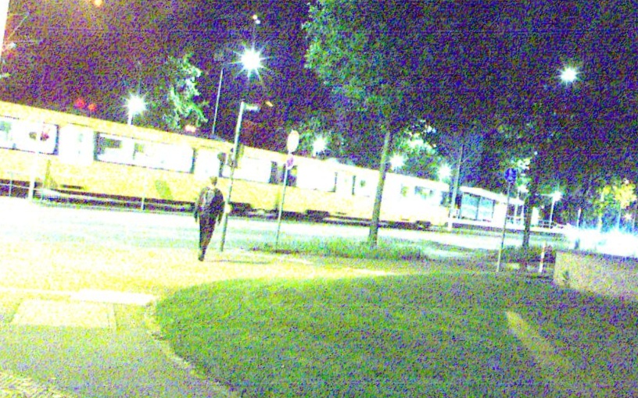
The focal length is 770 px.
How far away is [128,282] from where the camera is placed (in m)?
10.9

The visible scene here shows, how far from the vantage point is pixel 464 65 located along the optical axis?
2314 cm

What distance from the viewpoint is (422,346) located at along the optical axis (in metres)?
6.33

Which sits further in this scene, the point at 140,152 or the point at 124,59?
the point at 124,59

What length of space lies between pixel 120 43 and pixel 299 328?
2117 inches

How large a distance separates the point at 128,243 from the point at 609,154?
30687 millimetres

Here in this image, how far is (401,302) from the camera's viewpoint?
789 centimetres

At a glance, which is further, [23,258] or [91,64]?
[91,64]

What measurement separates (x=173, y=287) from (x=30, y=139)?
2387cm

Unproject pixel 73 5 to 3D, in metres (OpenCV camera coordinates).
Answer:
(-22.61, -17.20, 72.81)

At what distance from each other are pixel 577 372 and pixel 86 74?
207 feet

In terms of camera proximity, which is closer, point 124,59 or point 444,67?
point 444,67

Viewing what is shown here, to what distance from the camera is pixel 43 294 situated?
30.1ft

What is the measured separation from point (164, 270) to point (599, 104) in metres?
27.3

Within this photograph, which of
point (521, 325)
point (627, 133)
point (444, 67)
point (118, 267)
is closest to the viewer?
point (521, 325)

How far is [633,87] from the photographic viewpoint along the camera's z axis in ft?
138

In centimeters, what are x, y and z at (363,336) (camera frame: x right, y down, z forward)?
(39, 116, 670)

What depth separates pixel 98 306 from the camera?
8838 mm

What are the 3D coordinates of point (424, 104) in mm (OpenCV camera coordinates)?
(3223, -2723, 23186)

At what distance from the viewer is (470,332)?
661 centimetres

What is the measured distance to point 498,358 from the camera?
19.6 feet

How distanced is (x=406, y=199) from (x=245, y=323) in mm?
44679

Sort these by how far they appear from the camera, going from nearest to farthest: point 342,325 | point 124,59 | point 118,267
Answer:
point 342,325 < point 118,267 < point 124,59
